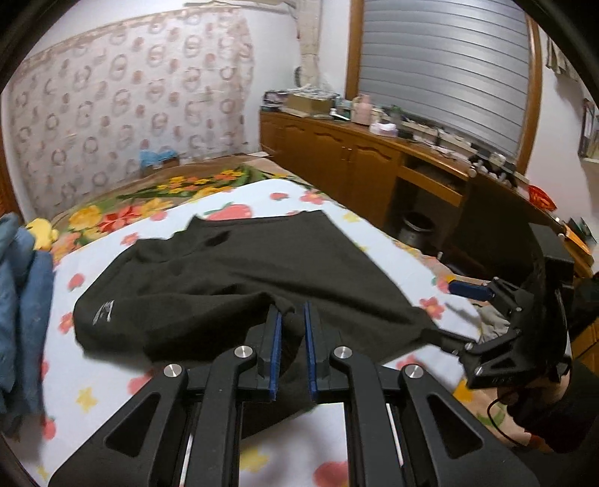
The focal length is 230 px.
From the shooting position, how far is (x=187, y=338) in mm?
167

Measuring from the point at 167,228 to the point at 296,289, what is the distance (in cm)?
23.3

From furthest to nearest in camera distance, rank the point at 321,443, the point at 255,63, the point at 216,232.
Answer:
the point at 255,63
the point at 216,232
the point at 321,443

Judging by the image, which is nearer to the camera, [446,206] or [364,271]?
[364,271]

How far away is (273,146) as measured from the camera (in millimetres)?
1943

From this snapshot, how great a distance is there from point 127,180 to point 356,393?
7.022 feet

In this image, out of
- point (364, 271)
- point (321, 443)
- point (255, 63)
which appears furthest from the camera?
point (255, 63)

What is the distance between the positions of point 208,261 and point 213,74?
1.99 m

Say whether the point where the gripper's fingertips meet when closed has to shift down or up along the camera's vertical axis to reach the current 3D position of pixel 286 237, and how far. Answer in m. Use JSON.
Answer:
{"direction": "up", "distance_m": 0.055}

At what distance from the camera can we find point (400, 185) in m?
1.22

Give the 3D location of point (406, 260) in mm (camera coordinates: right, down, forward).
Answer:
(161, 12, 304)

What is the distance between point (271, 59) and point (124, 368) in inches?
94.27

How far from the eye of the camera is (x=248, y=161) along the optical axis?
1366mm

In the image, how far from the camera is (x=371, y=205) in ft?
4.57

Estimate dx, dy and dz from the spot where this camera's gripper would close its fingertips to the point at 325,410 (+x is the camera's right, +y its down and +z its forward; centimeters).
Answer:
(2.6, 9.3, 2.5)

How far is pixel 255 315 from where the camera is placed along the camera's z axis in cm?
16.4

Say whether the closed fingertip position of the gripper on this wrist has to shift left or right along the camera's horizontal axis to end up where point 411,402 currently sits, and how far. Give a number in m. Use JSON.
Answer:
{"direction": "right", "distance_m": 0.035}

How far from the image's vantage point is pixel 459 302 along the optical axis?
9.63 inches

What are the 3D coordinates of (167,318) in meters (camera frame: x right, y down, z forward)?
(-0.110, 0.057, 0.175)

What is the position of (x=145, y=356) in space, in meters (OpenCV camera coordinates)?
(-0.137, 0.096, 0.165)

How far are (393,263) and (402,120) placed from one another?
149.1 centimetres

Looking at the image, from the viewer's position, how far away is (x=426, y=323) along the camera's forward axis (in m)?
0.21

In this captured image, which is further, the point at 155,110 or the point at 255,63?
the point at 255,63

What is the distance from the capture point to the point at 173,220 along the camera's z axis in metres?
0.34

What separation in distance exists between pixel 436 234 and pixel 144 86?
7.956ft

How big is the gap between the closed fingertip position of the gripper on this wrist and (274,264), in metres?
0.14

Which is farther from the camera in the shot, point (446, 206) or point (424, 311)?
point (446, 206)
